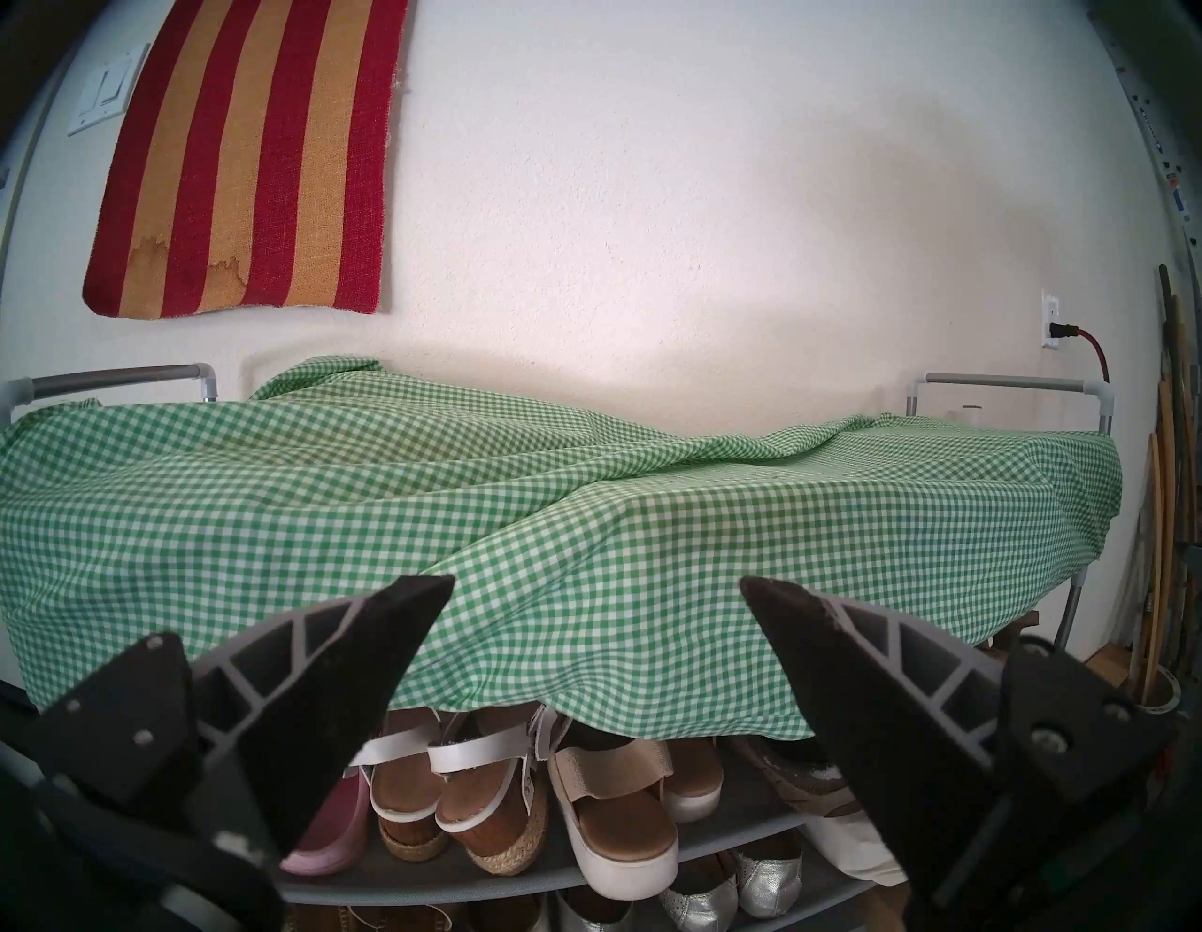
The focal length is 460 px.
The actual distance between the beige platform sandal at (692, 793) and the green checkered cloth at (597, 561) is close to 0.27 m.
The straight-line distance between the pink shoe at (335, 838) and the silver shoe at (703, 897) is 0.31 m.
